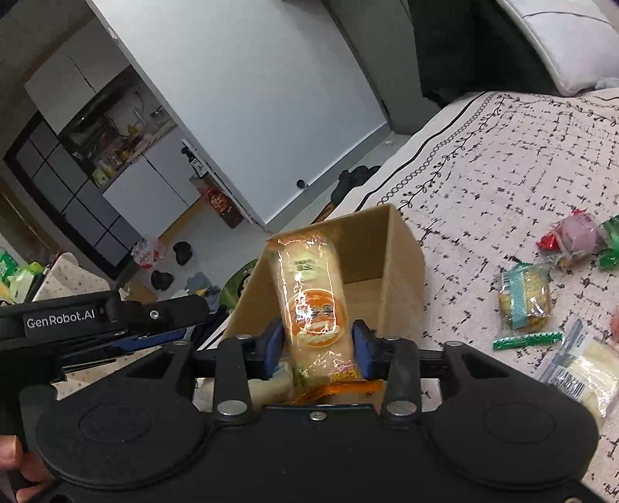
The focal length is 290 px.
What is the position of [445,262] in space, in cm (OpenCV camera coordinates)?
(13.2, 0.8, 27.7)

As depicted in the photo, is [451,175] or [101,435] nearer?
[101,435]

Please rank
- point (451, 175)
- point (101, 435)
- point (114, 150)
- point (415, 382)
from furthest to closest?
point (114, 150) → point (451, 175) → point (415, 382) → point (101, 435)

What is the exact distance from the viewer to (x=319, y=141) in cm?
132.5

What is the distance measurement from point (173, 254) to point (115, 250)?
43.73 inches

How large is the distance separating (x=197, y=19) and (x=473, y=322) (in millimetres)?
1349

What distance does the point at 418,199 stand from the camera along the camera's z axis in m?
0.36

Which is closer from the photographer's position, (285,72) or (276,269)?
(276,269)

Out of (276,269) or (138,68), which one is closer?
(276,269)

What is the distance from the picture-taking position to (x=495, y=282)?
23.0 centimetres

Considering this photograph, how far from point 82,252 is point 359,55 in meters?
2.94

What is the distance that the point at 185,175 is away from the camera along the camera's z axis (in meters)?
2.12

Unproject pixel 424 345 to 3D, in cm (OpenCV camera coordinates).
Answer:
(9.6, 8.0, 23.5)

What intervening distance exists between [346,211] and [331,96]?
1098 mm

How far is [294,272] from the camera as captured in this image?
0.13 meters

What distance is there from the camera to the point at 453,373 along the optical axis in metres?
0.07

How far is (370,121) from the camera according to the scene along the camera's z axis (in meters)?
1.41

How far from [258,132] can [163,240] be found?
1.48m

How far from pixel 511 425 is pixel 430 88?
608 millimetres

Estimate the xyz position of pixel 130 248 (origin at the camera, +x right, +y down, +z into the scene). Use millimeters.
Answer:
(-1882, -64, 2498)

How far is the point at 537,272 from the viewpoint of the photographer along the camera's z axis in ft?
0.63

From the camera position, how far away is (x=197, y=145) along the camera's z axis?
3.655 ft

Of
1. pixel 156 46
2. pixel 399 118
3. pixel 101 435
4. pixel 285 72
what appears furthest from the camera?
pixel 399 118
